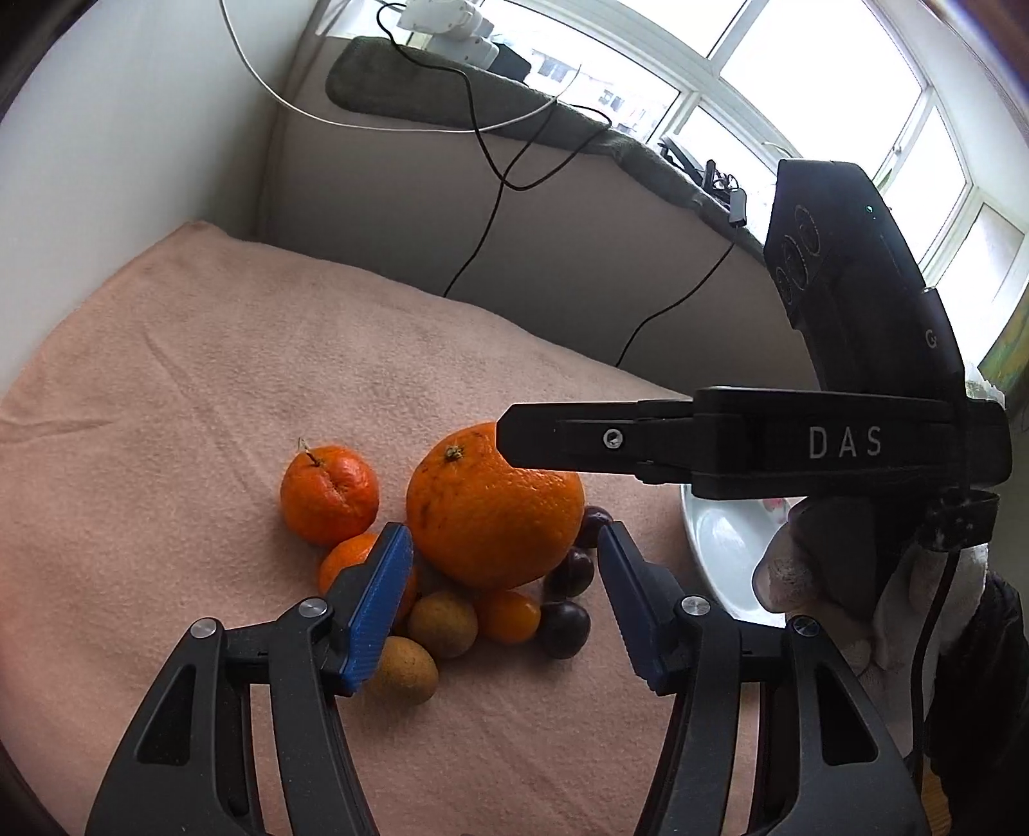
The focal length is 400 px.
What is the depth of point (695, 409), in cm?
6.7
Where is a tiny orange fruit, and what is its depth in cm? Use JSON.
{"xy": [509, 617], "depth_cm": 14.3}
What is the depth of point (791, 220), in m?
0.10
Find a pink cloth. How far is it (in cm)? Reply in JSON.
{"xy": [198, 323], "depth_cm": 17.9}
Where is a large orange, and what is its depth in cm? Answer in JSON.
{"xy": [491, 523], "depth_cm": 13.5}
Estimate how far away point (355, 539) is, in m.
0.13
